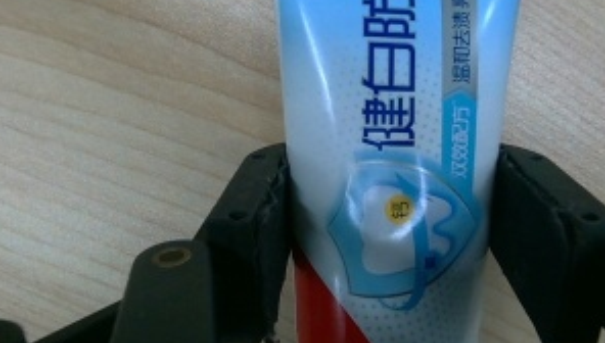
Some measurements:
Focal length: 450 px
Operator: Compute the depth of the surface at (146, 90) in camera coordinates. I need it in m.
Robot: 0.110m
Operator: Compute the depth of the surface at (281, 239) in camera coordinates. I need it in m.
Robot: 0.080m
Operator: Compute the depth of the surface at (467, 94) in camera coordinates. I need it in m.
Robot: 0.085m
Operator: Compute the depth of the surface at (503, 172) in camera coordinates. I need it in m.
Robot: 0.081m
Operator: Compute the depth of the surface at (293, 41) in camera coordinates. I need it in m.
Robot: 0.076m
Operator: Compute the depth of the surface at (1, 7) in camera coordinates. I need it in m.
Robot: 0.109m
